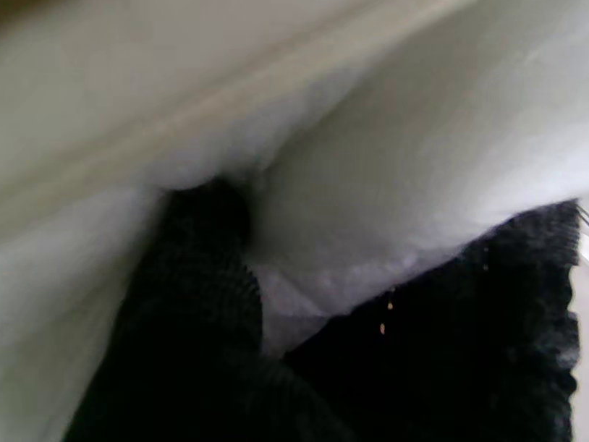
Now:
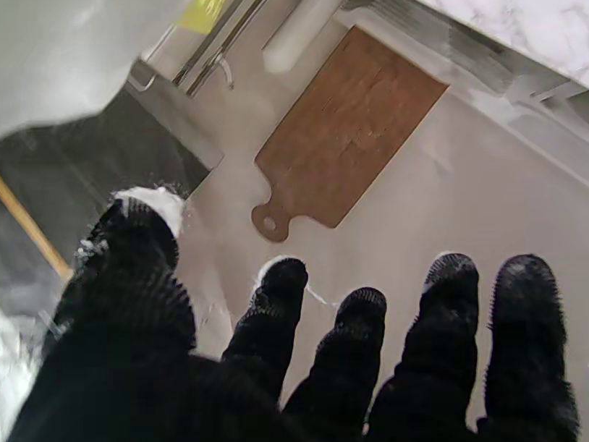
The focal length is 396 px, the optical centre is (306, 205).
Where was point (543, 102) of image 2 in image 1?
out of view
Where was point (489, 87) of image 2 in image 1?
out of view
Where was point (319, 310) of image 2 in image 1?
hidden
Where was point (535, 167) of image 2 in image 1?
out of view
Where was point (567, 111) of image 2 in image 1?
out of view
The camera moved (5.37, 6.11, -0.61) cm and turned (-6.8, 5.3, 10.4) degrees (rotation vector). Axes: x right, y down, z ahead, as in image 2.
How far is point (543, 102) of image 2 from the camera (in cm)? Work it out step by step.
Same point in image 1: out of view, so can't triangulate
Depth by eye: about 45.1 cm
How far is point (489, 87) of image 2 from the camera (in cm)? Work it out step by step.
Same point in image 1: out of view, so can't triangulate
Depth by eye: about 46.9 cm
